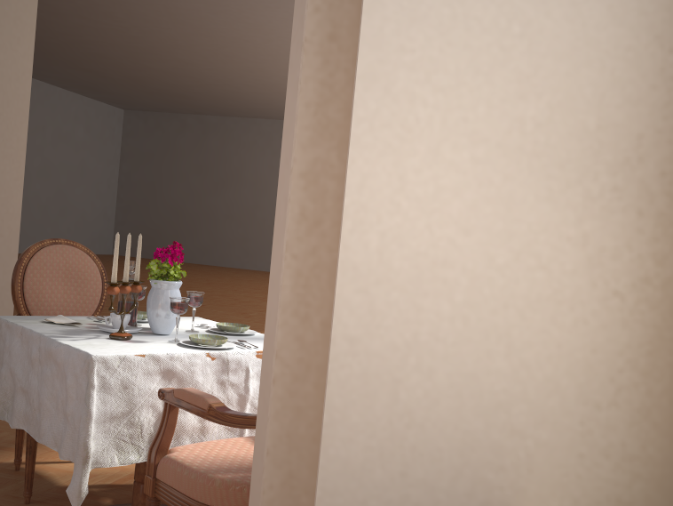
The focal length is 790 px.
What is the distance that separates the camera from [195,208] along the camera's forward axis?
2156 cm

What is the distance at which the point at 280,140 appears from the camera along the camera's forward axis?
68.6 feet

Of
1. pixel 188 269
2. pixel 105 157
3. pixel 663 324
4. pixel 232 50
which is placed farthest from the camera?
pixel 105 157

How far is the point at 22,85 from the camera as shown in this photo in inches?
258

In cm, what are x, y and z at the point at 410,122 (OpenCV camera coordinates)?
(7, -13, 76)

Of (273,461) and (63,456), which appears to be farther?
(63,456)

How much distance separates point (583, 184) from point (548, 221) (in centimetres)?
5

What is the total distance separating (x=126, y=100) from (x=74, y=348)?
62.6ft

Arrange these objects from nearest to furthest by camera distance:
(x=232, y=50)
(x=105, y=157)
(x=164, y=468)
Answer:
(x=164, y=468)
(x=232, y=50)
(x=105, y=157)

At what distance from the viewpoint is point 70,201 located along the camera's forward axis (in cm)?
2020

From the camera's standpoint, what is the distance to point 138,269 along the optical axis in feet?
8.08

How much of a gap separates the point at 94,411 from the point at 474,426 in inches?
62.1

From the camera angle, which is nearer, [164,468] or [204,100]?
[164,468]

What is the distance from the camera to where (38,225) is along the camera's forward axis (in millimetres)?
19090

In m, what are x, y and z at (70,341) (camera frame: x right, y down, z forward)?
(-0.76, 0.25, 2.29)

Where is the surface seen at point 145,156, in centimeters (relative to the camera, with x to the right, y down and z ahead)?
(-523, -264, 2197)

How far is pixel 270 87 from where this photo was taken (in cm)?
1641

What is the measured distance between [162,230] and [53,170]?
3.44 m

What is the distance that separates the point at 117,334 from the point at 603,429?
1.90 m

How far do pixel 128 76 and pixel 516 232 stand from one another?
674 inches

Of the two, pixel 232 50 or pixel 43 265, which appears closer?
pixel 43 265

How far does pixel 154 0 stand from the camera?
10.9 metres

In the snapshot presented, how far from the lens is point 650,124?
2.29 feet
